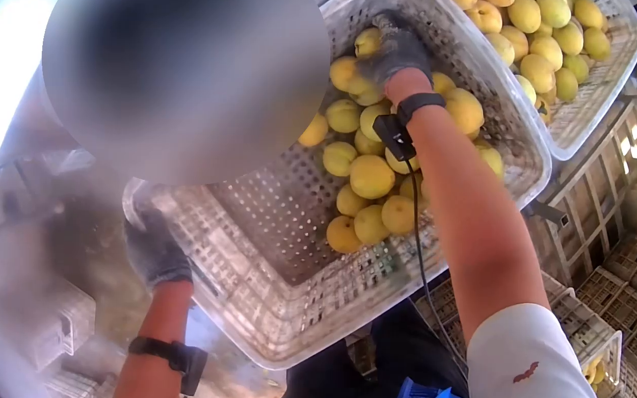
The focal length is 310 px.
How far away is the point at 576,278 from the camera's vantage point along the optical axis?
4.720 feet

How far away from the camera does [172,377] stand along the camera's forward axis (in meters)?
0.28

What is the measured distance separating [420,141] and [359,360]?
1.16 metres

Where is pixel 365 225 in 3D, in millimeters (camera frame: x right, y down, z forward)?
(85, 47, 559)

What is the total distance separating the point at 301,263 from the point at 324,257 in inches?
2.13

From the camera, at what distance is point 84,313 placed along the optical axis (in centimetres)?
150.2

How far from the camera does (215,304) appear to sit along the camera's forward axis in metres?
0.42

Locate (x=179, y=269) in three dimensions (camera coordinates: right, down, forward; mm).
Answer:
(-180, 90, 371)

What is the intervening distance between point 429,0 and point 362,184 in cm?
34.3

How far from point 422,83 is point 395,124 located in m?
0.07

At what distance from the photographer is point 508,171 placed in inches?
17.73

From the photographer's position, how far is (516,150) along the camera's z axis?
421 millimetres

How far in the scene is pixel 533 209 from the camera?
135.2cm

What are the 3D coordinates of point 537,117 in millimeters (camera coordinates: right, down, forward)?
(318, -126, 361)

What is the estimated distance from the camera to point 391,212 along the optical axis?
0.51 meters

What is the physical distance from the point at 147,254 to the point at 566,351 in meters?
0.47

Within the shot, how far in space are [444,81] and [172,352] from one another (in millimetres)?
537

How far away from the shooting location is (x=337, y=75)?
538 mm
